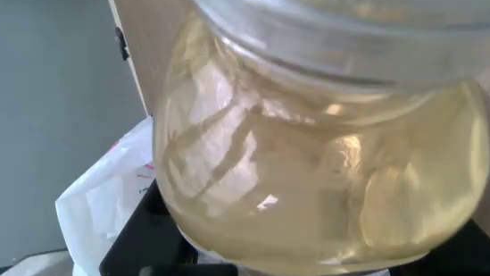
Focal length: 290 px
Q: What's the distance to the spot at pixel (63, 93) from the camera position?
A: 1133 millimeters
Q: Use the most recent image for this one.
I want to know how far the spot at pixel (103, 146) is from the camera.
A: 1044 millimeters
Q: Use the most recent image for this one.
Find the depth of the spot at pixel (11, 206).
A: 897 millimeters
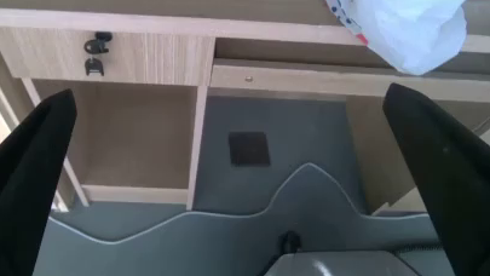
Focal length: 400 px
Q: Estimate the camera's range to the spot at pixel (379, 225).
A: 1082 millimeters
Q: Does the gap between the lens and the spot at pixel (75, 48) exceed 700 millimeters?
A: No
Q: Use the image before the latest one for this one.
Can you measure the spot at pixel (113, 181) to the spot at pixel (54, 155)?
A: 935 millimeters
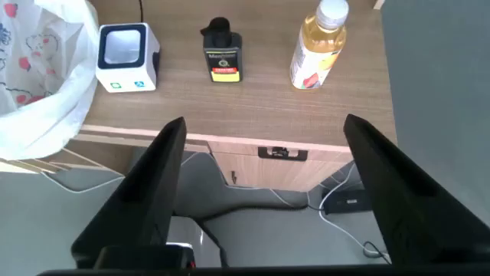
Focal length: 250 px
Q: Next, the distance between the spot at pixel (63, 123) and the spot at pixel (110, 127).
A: 78 millimeters
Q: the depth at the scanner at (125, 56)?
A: 456 millimeters
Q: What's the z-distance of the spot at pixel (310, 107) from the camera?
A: 484 millimeters
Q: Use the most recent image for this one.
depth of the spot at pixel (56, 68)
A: 522 millimeters
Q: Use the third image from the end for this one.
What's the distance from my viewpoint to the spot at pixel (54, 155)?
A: 1001 millimeters
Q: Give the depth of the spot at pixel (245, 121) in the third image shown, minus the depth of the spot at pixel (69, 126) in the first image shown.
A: -593 millimeters
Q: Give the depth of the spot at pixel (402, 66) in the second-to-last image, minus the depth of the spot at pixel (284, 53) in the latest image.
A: -116 millimeters
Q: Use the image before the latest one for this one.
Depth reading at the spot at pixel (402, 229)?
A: 1090 millimeters
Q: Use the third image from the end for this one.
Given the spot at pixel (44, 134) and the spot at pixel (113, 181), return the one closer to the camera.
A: The spot at pixel (113, 181)
